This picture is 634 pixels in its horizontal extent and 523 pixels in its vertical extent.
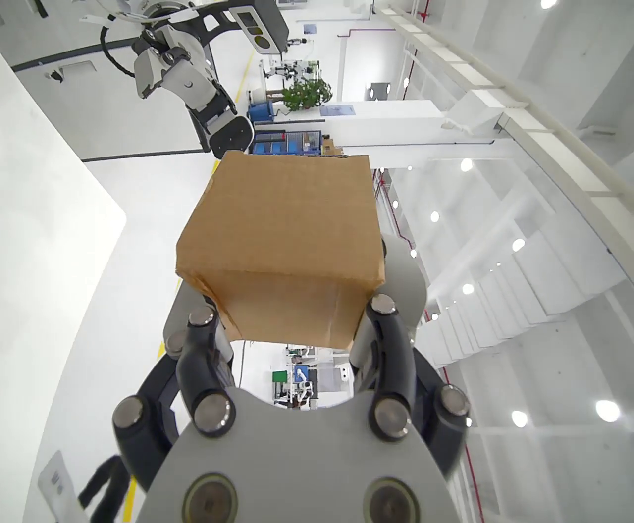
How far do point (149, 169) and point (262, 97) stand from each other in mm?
3933

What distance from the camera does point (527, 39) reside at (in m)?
3.47

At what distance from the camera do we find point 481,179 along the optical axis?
4923 mm

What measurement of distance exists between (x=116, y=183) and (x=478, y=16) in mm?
6663

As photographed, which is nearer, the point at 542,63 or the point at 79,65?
the point at 79,65

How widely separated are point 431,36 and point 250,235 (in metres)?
7.76

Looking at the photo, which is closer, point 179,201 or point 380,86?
point 179,201

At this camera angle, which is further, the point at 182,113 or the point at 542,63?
the point at 542,63

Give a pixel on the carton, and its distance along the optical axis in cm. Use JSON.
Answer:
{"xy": [283, 238], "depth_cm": 9.2}

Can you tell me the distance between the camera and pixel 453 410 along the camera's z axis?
0.223 ft

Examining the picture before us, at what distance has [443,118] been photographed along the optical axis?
4.82 m

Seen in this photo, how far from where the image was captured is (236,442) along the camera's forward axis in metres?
0.06

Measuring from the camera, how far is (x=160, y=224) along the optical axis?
6.786 feet

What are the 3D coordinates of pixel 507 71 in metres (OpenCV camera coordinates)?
(3.610, -3.397, 3.981)

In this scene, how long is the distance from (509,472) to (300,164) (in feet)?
20.99

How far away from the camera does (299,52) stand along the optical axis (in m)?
5.51

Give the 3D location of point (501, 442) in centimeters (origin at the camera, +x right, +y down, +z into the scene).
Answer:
(352.8, 341.5, 410.7)

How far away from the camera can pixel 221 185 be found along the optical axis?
11.1 centimetres
